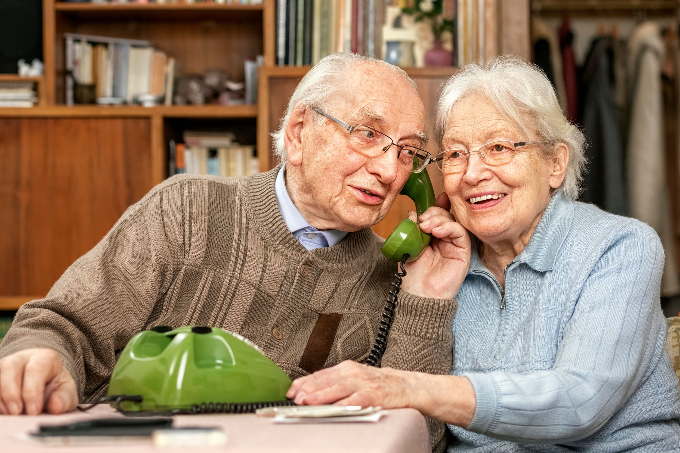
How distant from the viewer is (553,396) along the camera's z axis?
47.6 inches

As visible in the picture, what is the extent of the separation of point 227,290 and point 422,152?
1.99 feet

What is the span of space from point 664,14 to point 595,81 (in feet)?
2.84

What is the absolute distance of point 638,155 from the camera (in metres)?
3.70

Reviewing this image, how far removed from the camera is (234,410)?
1.02m

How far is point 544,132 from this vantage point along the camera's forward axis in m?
1.60

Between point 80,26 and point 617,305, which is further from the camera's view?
point 80,26

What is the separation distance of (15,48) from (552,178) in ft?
9.58

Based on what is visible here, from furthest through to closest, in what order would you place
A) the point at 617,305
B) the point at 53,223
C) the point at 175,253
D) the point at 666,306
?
1. the point at 666,306
2. the point at 53,223
3. the point at 175,253
4. the point at 617,305

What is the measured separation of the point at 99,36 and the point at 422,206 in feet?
8.36

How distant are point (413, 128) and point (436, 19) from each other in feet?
5.86

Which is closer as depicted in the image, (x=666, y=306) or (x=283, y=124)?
(x=283, y=124)

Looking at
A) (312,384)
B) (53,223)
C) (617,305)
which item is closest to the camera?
(312,384)

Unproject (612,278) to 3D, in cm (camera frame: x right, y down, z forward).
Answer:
(55, 11, 136)

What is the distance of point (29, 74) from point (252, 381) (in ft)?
9.51

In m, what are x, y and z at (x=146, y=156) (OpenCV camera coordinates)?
(-0.93, -0.33, 3.25)

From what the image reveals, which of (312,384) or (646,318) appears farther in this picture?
(646,318)

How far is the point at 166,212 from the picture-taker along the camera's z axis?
5.34ft

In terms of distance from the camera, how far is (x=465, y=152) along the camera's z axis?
1.62m

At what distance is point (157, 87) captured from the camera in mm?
3514

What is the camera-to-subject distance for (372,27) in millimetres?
3236

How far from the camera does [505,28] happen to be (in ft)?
10.3

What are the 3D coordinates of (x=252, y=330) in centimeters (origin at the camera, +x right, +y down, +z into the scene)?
(-21, 25, 162)
